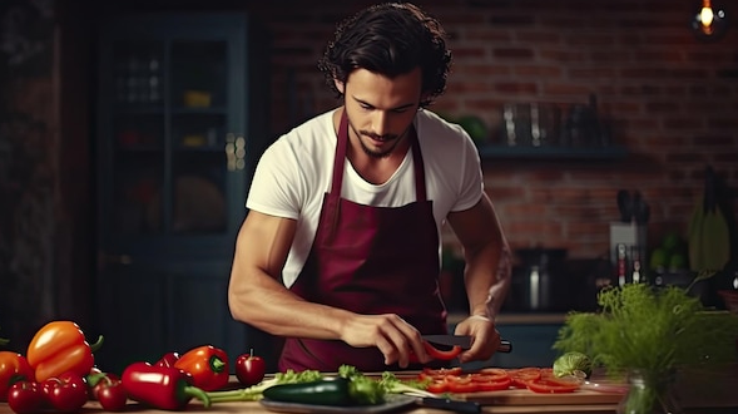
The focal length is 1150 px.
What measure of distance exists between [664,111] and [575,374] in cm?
328

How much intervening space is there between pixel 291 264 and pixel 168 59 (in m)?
2.30

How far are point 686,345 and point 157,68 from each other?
3.63 m

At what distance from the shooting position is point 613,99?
5482 millimetres

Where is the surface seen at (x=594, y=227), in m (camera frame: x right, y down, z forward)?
(1.08, 0.10, 5.49)

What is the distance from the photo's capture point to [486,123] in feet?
17.9

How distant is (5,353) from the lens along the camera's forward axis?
2.36 m

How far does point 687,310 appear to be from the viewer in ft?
6.56

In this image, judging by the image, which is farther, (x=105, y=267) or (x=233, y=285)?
(x=105, y=267)

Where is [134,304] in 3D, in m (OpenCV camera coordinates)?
(-1.04, 0.43, 5.10)

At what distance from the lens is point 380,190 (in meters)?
3.12

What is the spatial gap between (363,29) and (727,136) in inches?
123

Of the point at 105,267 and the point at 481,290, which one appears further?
the point at 105,267

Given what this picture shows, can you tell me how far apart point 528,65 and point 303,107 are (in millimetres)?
1085

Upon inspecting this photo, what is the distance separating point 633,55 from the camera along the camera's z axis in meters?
5.49

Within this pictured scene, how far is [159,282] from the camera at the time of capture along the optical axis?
16.7 ft

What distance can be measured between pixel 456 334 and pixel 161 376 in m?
0.87

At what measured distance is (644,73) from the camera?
5.49 meters

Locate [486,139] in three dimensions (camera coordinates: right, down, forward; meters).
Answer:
(0.56, -0.32, 5.43)

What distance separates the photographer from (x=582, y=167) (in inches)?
216
